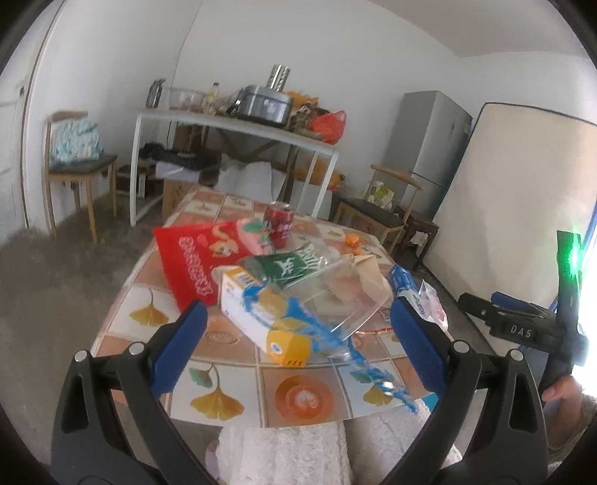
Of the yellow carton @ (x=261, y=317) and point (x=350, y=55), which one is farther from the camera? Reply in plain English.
Probably point (x=350, y=55).
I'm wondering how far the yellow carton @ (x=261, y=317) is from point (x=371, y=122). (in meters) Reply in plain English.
~2.55 m
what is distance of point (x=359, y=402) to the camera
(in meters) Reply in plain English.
0.21 m, roughly.
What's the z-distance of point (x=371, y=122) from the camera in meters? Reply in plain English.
Its depth is about 2.23 m.
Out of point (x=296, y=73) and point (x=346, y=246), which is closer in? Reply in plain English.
Point (x=346, y=246) is closer to the camera.
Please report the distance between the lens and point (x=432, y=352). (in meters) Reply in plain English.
Close to 0.07 m.
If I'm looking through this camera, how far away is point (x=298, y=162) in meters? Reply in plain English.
The depth is 2.34 m.
